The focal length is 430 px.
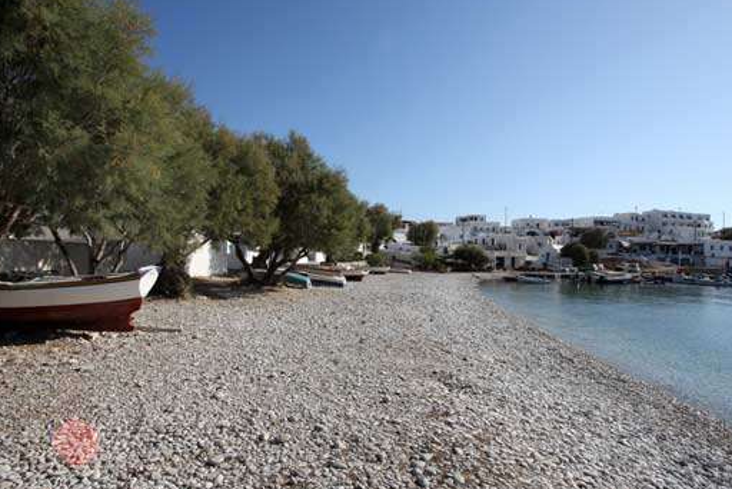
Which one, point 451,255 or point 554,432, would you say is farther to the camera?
point 451,255

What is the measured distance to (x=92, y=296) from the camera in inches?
378

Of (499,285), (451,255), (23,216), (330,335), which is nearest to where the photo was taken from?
(23,216)

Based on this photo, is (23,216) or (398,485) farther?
(23,216)

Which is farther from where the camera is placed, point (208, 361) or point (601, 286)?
point (601, 286)

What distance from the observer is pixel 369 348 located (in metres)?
11.5

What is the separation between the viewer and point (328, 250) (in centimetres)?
2260

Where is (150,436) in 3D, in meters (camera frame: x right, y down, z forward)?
(-2.65, 2.38, 5.14)

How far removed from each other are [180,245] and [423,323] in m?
9.57

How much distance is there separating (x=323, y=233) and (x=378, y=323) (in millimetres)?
7230

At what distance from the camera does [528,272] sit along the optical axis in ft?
221

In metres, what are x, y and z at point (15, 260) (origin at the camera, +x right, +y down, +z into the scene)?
(-13.98, 0.68, 16.85)

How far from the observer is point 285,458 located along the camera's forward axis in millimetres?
4921

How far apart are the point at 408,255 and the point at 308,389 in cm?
5975

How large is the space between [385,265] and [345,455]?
57027 millimetres

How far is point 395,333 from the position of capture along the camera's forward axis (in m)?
14.1

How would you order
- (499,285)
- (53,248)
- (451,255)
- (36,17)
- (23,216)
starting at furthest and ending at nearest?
(451,255), (499,285), (53,248), (23,216), (36,17)

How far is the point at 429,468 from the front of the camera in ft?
16.6

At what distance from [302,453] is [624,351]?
1708 cm

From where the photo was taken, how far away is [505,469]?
17.2 ft

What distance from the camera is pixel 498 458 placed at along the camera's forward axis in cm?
552

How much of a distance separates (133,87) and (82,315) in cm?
560

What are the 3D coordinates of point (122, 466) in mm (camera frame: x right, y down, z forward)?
(-2586, 2364, 4398)
